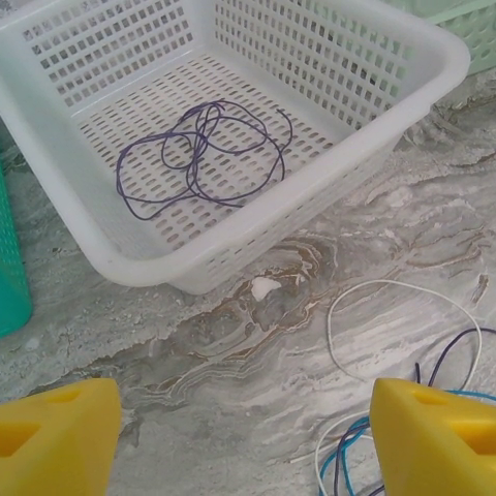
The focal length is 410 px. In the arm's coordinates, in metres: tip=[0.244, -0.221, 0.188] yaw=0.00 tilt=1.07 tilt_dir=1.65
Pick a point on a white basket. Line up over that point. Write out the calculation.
White basket: pixel (347, 155)
Spot straight below the gripper: (288, 480)
Error right in the image ≈ 0.047 m
Error up in the image ≈ 0.141 m
Image right, in the arm's axes = (cos(yaw), sin(yaw)) = (cos(0.00), sin(0.00)) = (1.000, 0.000)
Image up, in the arm's axes = (-sin(yaw), cos(yaw)) = (0.000, 1.000)
Move = error right · image right + error up · image up = 0.047 · (1.000, 0.000) + 0.141 · (0.000, 1.000) = (0.047, 0.141) m
Target = tip + move = (0.244, -0.221) + (0.047, 0.141) = (0.291, -0.080) m
Length of the move = √(0.047² + 0.141²) = 0.149 m
Lined up to begin with (within 0.02 m)? 0.149 ≥ 0.02, so no
